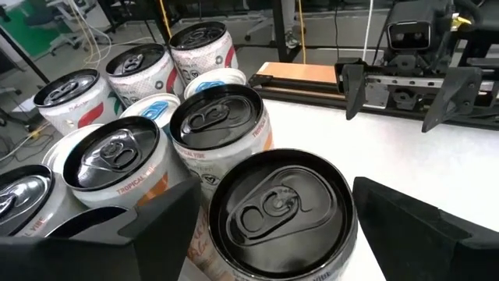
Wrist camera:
1. Moving the slim white aluminium beverage can at x=201, y=46 only sideways to close the gap with the black-topped can at x=117, y=174, does it go right or left?
left
2. If I exchange the positions of the black-topped can at x=117, y=174 and the slim white aluminium beverage can at x=201, y=46, which way does the slim white aluminium beverage can at x=201, y=46 travel in this photo, right or left?
left
3. Which side of the photo, bottom or top, should a crop start from so that the black-topped can at x=117, y=174 disappears before the slim white aluminium beverage can at x=201, y=46?
bottom
4. At a constant speed, which of the slim white aluminium beverage can at x=201, y=46 or the black-topped can at x=117, y=174 would the camera reach sooner if heading straight for it?
the black-topped can
5. Suppose a haze effect is added that grows stronger toward the top of the picture; which of the slim white aluminium beverage can at x=201, y=46 or the black-topped can at x=117, y=174 looks hazier?
the slim white aluminium beverage can
